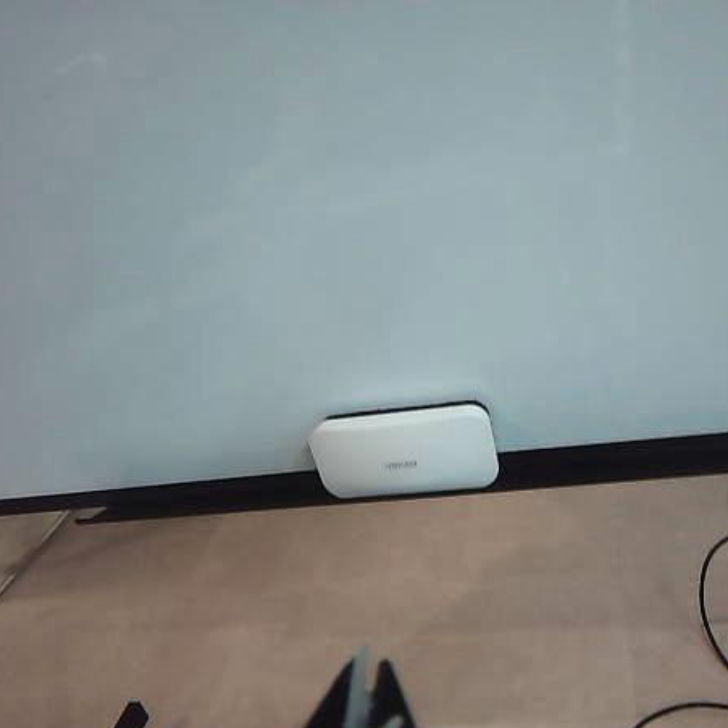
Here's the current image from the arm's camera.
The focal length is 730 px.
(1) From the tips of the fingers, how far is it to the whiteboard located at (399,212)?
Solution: 0.375 m
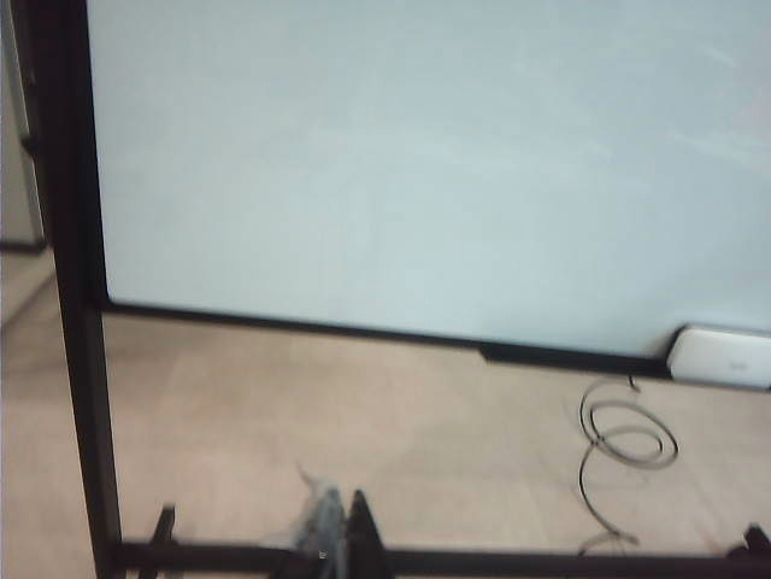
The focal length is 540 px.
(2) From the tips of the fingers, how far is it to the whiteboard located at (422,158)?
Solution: 0.428 m
